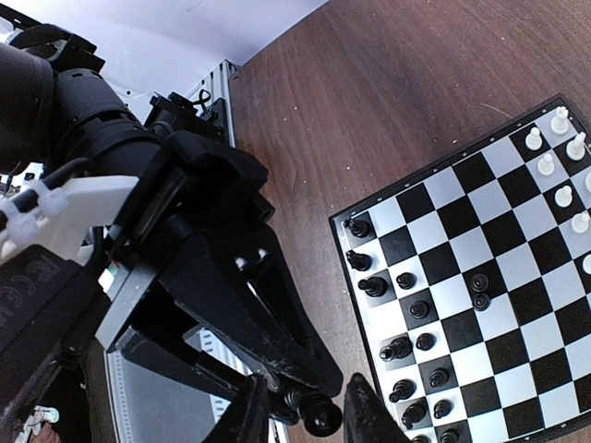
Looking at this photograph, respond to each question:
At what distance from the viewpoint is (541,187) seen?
0.215 m

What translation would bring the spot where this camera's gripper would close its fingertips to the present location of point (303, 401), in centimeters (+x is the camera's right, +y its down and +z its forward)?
(-0.1, 1.1, 0.8)

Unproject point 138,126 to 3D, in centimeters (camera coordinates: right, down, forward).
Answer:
(-7.5, -4.3, 12.9)

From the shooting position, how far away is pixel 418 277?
266 millimetres

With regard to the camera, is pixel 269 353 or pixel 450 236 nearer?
pixel 269 353

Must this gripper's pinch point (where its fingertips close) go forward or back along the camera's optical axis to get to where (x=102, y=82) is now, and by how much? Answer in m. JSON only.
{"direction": "forward", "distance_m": 0.043}

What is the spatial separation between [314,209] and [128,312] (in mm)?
293

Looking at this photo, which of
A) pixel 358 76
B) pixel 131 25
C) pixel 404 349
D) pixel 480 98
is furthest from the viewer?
pixel 131 25

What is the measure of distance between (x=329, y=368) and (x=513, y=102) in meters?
0.308

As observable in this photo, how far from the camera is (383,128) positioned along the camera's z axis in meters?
0.343

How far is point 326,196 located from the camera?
369mm

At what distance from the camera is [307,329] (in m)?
0.123

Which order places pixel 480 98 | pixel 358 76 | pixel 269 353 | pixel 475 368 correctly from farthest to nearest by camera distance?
pixel 358 76, pixel 480 98, pixel 475 368, pixel 269 353

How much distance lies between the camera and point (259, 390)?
0.081 m

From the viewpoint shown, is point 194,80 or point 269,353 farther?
point 194,80

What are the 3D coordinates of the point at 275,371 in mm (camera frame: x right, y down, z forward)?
(-9, 55, 103)

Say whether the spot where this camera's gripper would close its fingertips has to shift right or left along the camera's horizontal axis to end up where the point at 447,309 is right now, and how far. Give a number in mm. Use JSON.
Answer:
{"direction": "right", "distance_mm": 125}

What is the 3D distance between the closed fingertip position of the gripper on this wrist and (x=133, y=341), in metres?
0.063

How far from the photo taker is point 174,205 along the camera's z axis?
3.80 inches

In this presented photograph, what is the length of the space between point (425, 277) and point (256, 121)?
35.4 cm

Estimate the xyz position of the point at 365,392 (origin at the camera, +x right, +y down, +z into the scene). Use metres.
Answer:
(0.018, 0.048, 0.076)

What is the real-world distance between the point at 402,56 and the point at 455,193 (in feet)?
0.666

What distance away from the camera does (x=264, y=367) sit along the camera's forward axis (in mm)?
107

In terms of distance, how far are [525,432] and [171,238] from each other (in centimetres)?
29.4

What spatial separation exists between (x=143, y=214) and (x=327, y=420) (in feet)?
0.300

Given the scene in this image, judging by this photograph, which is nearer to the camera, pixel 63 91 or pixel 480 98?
pixel 63 91

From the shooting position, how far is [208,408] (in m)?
0.395
